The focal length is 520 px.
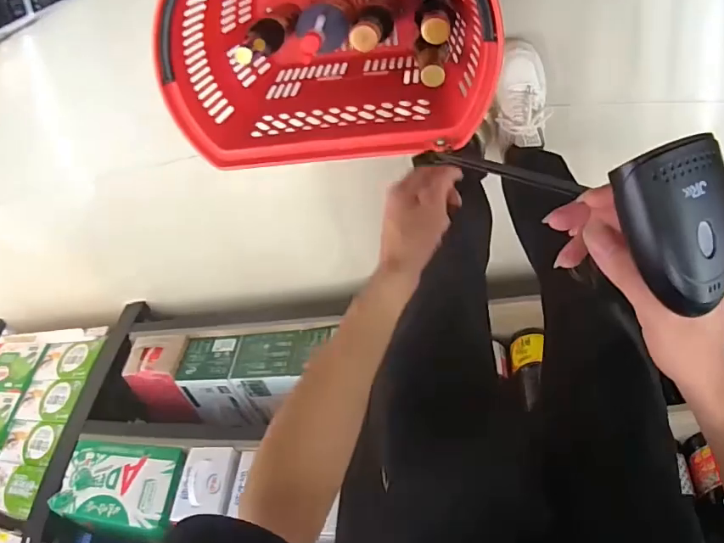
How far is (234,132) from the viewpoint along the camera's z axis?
768mm

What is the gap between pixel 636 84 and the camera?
0.861 meters

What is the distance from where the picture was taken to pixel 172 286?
4.625 ft

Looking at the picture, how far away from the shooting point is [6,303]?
154.5 centimetres

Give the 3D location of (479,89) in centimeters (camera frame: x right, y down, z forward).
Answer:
(15.1, -24.4, 65.2)

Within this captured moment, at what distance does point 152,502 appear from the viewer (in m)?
0.910

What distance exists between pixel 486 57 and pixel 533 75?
29.8 cm

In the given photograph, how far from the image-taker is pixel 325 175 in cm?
129.0

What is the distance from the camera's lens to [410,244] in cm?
48.6

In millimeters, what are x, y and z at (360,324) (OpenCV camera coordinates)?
(-2, 46, 453)

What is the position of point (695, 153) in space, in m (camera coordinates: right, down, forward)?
(0.155, -0.058, 0.206)

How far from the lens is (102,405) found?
1205 mm

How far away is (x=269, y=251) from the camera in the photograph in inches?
53.88
